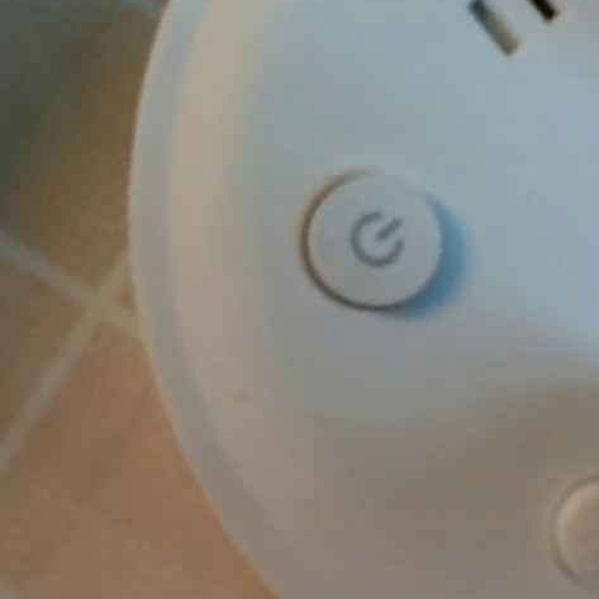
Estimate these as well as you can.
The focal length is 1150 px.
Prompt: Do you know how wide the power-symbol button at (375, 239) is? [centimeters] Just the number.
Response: 1.5

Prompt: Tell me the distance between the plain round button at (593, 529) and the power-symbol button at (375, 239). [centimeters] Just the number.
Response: 4.0

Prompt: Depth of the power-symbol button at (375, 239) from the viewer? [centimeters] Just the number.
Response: 12.6

